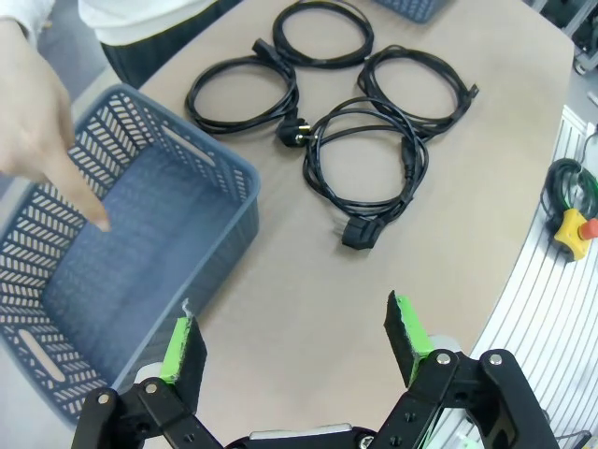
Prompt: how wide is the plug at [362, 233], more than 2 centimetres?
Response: Yep

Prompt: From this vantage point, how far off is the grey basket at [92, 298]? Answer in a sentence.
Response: In camera coordinates, the grey basket at [92, 298] has a depth of 37.4 centimetres.

